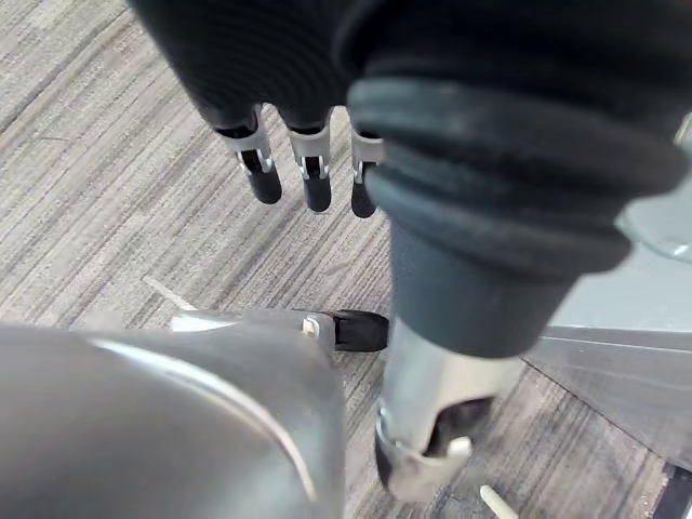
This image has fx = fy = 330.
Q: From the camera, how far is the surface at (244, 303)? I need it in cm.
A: 52.4 cm
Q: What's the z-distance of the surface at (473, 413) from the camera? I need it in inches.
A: 2.7 in
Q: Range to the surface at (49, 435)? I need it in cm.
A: 6.3 cm
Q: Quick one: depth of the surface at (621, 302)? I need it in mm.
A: 320 mm
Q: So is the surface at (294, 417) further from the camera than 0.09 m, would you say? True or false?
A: true
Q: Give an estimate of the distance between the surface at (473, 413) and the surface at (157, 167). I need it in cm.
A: 60.6 cm
